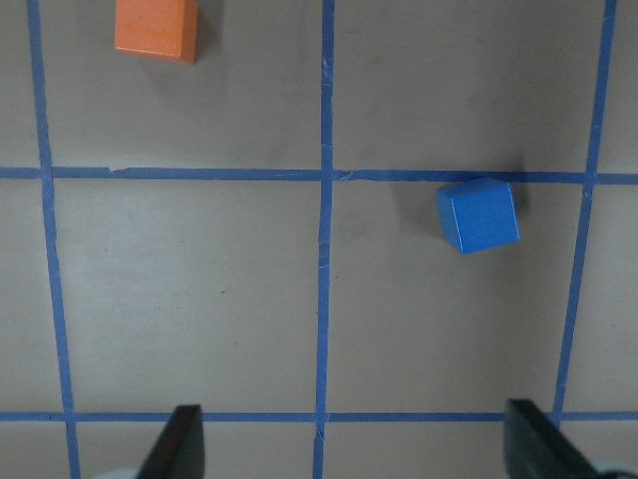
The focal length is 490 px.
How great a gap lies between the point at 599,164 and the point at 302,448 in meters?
0.392

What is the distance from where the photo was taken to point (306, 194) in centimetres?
44.3

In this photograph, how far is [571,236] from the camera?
0.459 m

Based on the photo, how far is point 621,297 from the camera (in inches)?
18.64

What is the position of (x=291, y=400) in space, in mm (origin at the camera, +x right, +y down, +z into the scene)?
(-27, 159, 488)

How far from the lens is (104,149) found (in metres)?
0.429

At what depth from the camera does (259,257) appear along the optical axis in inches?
17.91

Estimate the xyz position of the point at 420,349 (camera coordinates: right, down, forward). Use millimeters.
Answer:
(99, 106, 480)

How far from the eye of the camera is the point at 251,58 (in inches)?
16.35

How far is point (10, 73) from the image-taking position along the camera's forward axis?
0.412 m

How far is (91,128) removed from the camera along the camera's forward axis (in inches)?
16.70

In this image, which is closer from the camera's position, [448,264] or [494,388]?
[448,264]

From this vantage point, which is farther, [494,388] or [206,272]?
[494,388]

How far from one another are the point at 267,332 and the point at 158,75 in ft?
0.822

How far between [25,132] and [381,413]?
1.375 feet

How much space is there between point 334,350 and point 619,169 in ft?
1.019

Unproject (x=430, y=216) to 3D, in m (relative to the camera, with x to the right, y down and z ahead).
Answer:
(0.102, -0.021, 0.450)

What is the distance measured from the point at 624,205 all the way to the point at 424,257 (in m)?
0.190

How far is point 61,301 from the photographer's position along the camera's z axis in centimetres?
45.9

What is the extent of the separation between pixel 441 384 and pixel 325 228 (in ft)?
0.638
